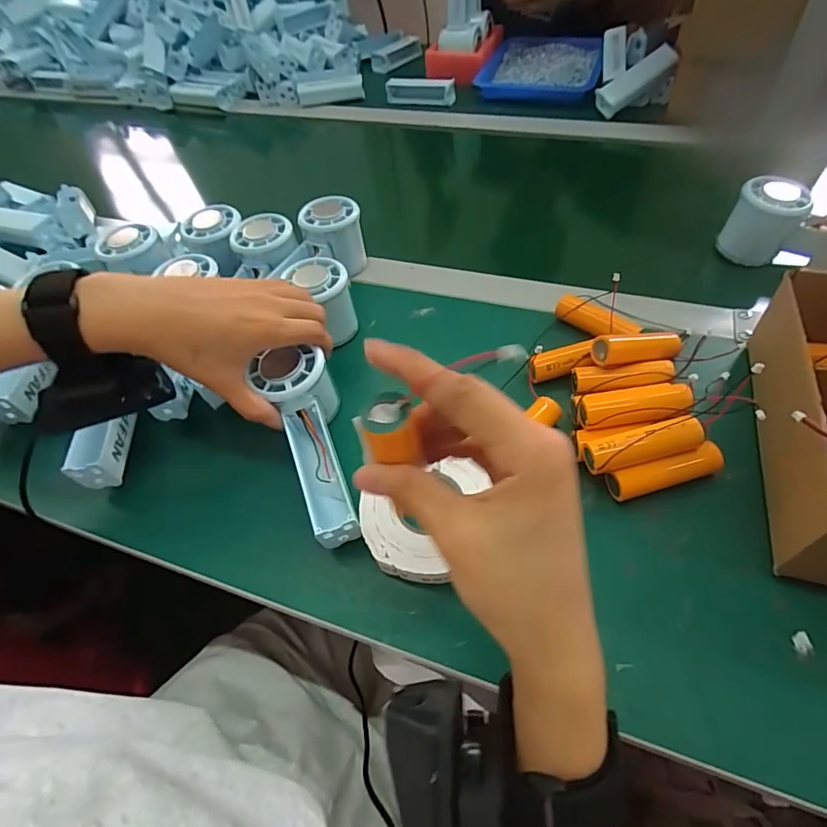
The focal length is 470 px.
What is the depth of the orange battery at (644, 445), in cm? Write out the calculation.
Edges: (582, 460), (704, 428)
Real size ≈ 8.0 cm
Size in the image = √((704 - 582)² + (460 - 428)²) = 126 px
Depth = focal length × real size / size in the image = 470 × 8.0 / 126 = 29.8 cm
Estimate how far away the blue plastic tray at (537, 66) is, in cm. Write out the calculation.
Edges: (477, 72), (601, 74)
Real size ≈ 19.3 cm
Size in the image = √((601 - 477)² + (74 - 72)²) = 124 px
Depth = focal length × real size / size in the image = 470 × 19.3 / 124 = 73.2 cm
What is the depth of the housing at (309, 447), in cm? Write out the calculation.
Edges: (277, 349), (356, 539)
Real size ≈ 14.2 cm
Size in the image = √((356 - 277)² + (539 - 349)²) = 206 px
Depth = focal length × real size / size in the image = 470 × 14.2 / 206 = 32.4 cm
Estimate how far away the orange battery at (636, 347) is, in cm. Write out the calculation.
Edges: (590, 352), (682, 347)
Real size ≈ 7.0 cm
Size in the image = √((682 - 590)² + (352 - 347)²) = 92 px
Depth = focal length × real size / size in the image = 470 × 7.0 / 92 = 35.8 cm
